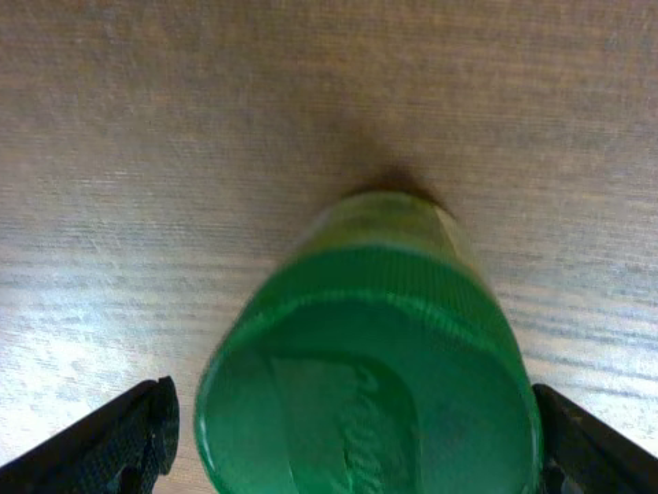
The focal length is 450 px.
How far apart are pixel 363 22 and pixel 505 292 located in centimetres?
10.1

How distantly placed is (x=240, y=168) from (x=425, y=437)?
11.2cm

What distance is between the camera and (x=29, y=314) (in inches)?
7.50

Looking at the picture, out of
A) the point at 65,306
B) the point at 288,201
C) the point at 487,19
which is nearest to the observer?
the point at 487,19

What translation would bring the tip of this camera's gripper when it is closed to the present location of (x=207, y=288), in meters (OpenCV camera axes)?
(-0.048, -0.018, 0.078)

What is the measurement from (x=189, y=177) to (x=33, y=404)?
139 mm

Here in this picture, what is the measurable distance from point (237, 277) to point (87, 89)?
8.4cm

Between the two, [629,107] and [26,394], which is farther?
[26,394]

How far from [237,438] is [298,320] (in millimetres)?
25

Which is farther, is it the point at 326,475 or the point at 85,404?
the point at 85,404

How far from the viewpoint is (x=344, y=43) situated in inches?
5.41

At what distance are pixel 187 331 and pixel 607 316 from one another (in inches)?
6.19

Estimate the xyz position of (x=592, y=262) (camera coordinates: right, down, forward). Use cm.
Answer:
(8.9, 0.5, 14.7)

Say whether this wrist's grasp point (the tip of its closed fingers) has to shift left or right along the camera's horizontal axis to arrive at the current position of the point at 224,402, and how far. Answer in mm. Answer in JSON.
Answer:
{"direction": "left", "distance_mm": 20}

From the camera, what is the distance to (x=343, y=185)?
0.498ft

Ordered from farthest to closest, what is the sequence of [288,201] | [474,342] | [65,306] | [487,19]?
[65,306], [288,201], [487,19], [474,342]

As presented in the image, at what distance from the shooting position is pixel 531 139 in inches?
5.42

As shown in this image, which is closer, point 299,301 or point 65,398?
point 299,301

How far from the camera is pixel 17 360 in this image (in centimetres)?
20.0

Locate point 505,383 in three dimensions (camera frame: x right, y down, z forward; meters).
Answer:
(0.028, 0.022, 0.070)

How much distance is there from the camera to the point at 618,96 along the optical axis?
0.13 m

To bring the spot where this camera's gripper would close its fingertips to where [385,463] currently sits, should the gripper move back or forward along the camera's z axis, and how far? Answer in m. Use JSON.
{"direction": "back", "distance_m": 0.020}

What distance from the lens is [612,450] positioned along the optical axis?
0.213ft

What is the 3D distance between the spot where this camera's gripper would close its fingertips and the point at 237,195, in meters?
0.09

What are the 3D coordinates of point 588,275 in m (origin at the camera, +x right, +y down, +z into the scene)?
(0.088, 0.010, 0.148)

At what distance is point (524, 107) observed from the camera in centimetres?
13.5

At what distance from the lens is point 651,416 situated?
16.1cm
